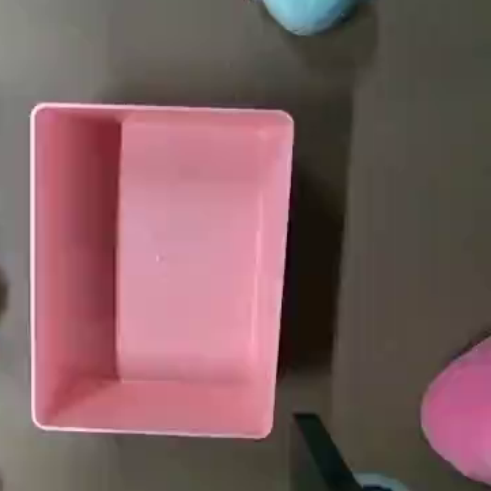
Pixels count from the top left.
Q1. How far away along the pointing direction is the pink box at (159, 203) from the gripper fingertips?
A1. 43.5 cm

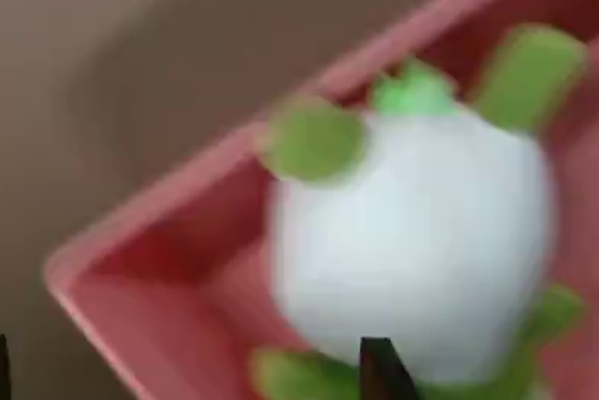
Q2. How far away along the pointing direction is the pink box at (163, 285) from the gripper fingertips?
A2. 14.7 cm

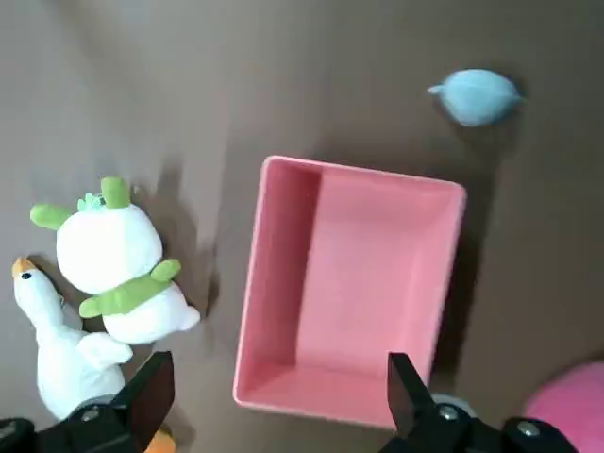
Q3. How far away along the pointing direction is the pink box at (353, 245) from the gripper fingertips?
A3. 38.1 cm

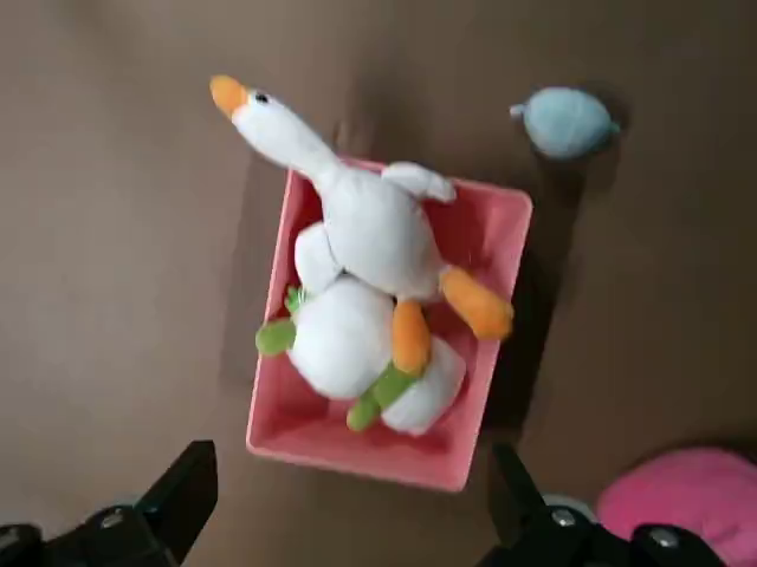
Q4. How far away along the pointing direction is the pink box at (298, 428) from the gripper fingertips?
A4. 37.0 cm

